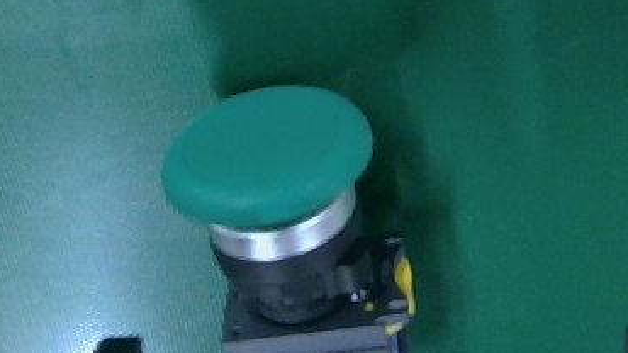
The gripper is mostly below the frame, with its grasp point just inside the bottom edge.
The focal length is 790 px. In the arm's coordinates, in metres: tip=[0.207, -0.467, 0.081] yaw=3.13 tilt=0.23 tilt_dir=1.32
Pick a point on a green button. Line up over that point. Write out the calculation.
Green button: pixel (267, 158)
Going straight down, the gripper lands at: (378, 348)
Gap right in the picture: about -0.021 m
Gap up in the picture: about 0.045 m
Picture right, in the arm's axes = (cos(yaw), sin(yaw)) = (cos(3.13), sin(3.13)) = (-1.000, 0.012)
Picture up, in the arm's axes = (-sin(yaw), cos(yaw)) = (-0.012, -1.000)
Move = gap right * picture right + gap up * picture up = -0.021 * (-1.000, 0.012) + 0.045 * (-0.012, -1.000) = (0.020, -0.045) m
New position = tip + move = (0.207, -0.467) + (0.020, -0.045) = (0.227, -0.512) m
Length of the move = sqrt(0.020^2 + (-0.045)^2) = 0.049 m
Lined up before the move (within 0.02 m)? 0.049 >= 0.02, so no
